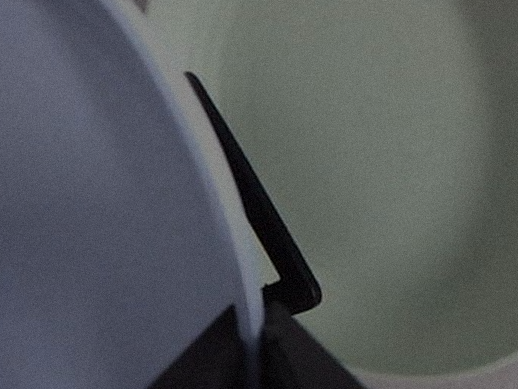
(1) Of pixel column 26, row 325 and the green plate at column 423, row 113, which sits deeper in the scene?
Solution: The green plate at column 423, row 113
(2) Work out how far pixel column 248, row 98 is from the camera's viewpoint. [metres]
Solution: 0.287 metres
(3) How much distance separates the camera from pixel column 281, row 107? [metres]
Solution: 0.281 metres
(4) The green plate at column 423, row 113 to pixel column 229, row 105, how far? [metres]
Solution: 0.083 metres
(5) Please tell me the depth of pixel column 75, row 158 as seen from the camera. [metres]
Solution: 0.154 metres
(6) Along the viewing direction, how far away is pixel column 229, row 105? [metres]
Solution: 0.290 metres
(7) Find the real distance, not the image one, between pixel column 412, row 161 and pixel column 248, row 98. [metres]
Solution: 0.073 metres
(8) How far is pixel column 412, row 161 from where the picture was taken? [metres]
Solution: 0.262 metres
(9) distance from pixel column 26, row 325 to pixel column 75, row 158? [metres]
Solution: 0.050 metres
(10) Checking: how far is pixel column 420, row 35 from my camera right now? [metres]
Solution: 0.247 metres
